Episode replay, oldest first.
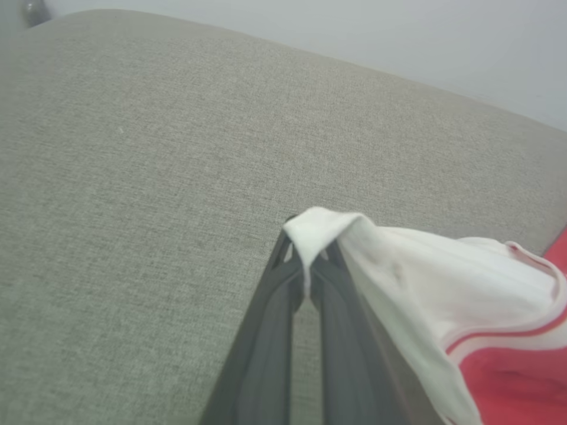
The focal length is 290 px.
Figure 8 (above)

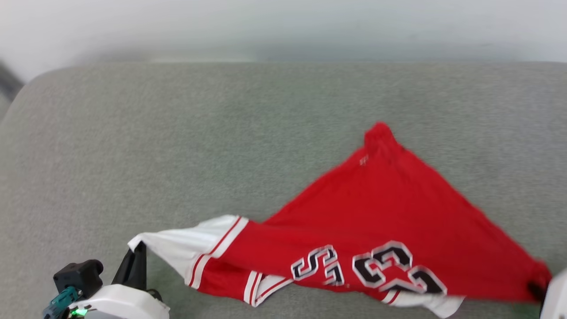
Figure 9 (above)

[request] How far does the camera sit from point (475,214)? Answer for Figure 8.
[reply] 20.3 cm.
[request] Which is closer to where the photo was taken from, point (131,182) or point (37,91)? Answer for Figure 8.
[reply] Point (131,182).
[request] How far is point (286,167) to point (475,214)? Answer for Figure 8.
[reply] 14.7 cm.
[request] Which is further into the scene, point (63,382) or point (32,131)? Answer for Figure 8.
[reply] Point (32,131).
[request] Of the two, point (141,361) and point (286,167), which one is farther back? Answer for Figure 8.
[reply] Point (286,167).
